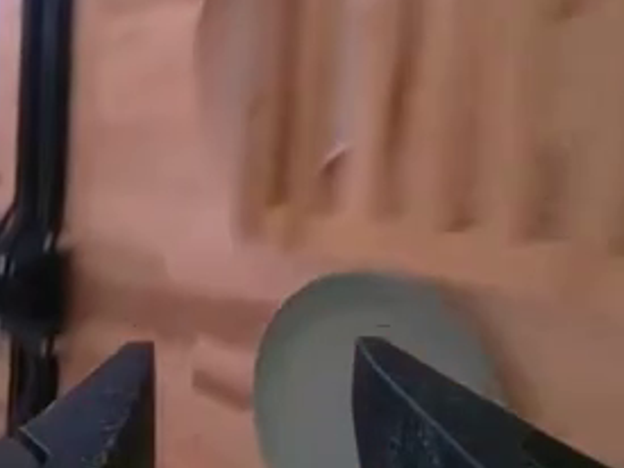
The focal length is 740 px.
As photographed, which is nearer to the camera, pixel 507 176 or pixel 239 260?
pixel 507 176

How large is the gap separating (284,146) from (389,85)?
52mm

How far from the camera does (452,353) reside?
434 millimetres

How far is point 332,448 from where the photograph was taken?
0.493 m

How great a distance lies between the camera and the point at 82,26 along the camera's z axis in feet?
2.300

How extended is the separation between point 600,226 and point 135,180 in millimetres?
493

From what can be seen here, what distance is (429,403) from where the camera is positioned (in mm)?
86

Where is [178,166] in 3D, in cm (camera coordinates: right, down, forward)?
(-11.2, -5.6, 60.3)

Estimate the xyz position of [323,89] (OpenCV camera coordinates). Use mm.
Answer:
(3, -54, 279)

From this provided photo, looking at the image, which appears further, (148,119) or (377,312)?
(148,119)

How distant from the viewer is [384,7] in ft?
0.854

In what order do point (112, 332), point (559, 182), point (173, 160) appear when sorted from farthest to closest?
point (112, 332), point (173, 160), point (559, 182)

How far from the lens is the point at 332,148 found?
0.276 metres

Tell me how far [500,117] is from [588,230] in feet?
0.140

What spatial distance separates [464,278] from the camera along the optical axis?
0.242 meters

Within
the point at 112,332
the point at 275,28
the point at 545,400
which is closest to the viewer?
the point at 275,28

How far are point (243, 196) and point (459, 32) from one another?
0.111 meters

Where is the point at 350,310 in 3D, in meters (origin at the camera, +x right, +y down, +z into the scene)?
(0.022, 0.049, 0.481)

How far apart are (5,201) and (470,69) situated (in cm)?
68.4

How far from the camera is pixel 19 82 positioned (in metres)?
0.757

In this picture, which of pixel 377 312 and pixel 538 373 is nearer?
pixel 538 373

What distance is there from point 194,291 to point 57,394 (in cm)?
25.6

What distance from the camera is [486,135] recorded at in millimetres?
236
